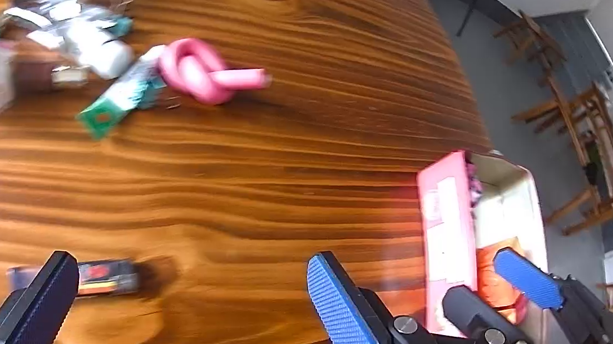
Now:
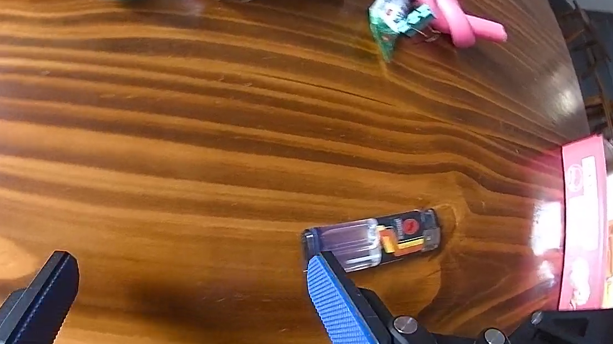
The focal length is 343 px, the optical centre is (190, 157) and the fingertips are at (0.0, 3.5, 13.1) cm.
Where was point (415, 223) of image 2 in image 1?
[106, 268]
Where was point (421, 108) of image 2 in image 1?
[146, 171]
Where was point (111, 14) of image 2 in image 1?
out of view
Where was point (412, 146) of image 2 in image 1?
[123, 206]
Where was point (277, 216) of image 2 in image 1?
out of view
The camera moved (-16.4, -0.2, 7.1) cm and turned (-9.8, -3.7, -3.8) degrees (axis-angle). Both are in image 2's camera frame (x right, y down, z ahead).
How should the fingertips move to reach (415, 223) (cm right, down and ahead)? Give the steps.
Match in image 1: (106, 268)
Lens distortion: too large to triangulate
Depth ≈ 15.1 cm
Right of the camera ≈ 12.0 cm
Down from the camera ≈ 3.5 cm
From the fingertips = (right, down, depth) - fingertips = (12.0, 3.5, 15.1) - (0.0, 3.5, 13.1) = (12.0, 0.0, 2.0) cm
Between the fingers? no
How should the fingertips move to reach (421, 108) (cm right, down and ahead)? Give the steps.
Match in image 1: (146, 171)
Lens distortion: too large to triangulate
Depth ≈ 18.0 cm
Right of the camera ≈ 14.7 cm
Down from the camera ≈ -3.2 cm
From the fingertips = (right, down, depth) - fingertips = (14.7, -3.2, 18.0) - (0.0, 3.5, 13.1) = (14.7, -6.7, 4.9) cm
Between the fingers? no
